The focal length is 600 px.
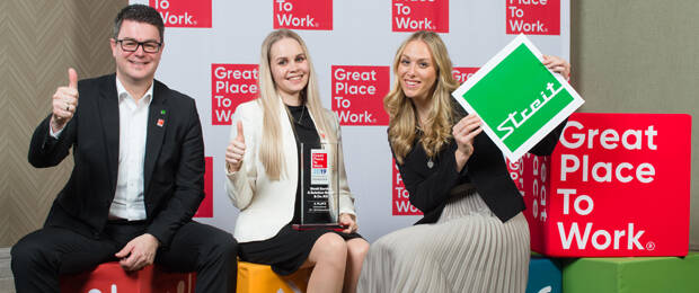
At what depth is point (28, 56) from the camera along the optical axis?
3.34 meters

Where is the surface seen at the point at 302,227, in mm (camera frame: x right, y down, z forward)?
(-177, 305, 2271)

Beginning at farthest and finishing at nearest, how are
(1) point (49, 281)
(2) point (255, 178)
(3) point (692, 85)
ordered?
(3) point (692, 85) > (2) point (255, 178) > (1) point (49, 281)

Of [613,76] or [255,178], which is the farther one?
[613,76]

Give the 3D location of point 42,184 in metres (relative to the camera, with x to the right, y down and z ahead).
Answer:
(-1.73, 0.21, 3.38)

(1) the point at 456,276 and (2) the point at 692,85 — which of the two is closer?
(1) the point at 456,276

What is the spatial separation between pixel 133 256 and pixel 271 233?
51 cm

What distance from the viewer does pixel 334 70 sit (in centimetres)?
338

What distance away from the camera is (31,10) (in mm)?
3355

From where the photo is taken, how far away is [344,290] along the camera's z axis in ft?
7.49

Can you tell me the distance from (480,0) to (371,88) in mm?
830

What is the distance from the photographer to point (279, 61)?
2.49 metres

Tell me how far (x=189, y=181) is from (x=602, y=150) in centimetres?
160

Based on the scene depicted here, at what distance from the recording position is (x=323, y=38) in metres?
3.37

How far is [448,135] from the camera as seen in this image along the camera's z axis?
2.22 meters

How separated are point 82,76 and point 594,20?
311 centimetres

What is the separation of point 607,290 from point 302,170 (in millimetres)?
1215

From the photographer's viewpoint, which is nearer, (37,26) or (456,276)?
(456,276)

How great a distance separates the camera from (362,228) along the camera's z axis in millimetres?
3398

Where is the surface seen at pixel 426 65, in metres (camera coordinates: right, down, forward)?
(0.30, -0.31, 2.33)

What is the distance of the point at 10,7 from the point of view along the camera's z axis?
3.32 metres

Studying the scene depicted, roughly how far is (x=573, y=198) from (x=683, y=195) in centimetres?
42

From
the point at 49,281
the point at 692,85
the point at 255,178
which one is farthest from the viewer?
the point at 692,85
